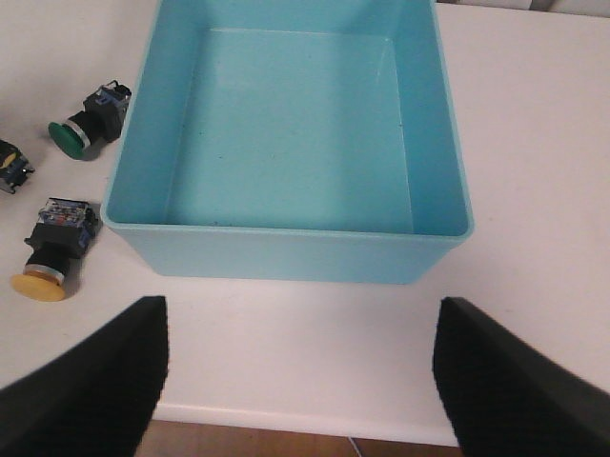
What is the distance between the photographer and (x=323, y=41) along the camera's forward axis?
1.702 feet

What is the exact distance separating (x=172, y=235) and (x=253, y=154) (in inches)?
6.25

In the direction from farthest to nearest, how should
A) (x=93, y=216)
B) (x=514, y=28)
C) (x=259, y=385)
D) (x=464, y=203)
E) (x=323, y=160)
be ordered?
(x=514, y=28) > (x=323, y=160) > (x=93, y=216) > (x=259, y=385) > (x=464, y=203)

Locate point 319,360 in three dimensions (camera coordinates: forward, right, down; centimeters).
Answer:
(35.9, 1.4, 10.9)

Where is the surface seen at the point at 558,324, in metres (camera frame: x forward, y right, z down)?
(0.384, 0.208, 0.087)

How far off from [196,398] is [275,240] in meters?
0.14

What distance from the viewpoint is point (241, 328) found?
1.208ft

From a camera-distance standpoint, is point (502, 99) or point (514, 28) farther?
point (514, 28)

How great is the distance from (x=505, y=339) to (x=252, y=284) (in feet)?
1.00

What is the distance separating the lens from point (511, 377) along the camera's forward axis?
0.268ft

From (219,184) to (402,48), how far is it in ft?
0.78

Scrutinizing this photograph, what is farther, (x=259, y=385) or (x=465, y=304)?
(x=259, y=385)

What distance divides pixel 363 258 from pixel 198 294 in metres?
0.14

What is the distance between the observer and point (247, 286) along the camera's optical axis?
385mm

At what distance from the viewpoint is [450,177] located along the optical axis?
0.34 m

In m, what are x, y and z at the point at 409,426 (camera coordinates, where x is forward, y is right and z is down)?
(0.341, 0.077, 0.151)

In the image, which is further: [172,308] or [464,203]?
[172,308]

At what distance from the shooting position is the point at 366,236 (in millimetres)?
297

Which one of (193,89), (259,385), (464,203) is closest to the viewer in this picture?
(464,203)

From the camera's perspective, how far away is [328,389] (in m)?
0.35

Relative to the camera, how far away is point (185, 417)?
342 millimetres

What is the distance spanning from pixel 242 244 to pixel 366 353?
0.14 metres

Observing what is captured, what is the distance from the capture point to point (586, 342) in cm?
37.9
